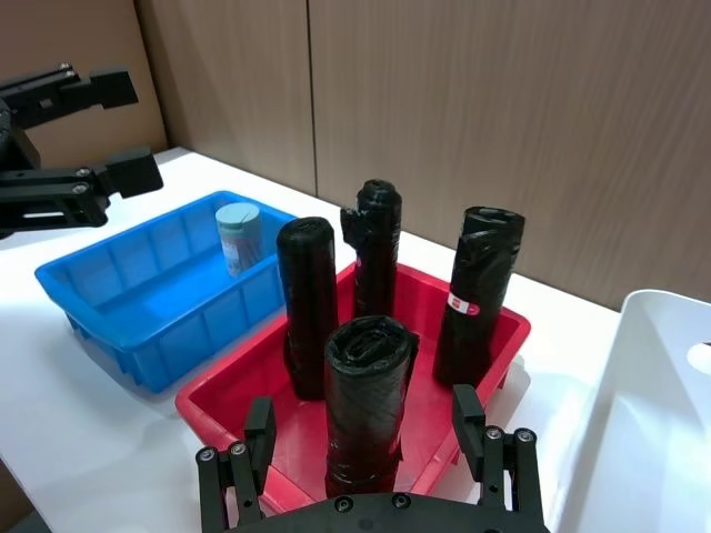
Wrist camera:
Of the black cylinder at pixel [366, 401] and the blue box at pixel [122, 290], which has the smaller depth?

The black cylinder

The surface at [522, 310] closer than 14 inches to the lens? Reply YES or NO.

NO

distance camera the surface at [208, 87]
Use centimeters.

74.5 centimeters

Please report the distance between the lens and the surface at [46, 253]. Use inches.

22.5 inches

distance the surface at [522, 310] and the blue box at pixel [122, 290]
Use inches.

18.0 inches

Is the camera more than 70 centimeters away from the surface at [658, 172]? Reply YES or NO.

NO

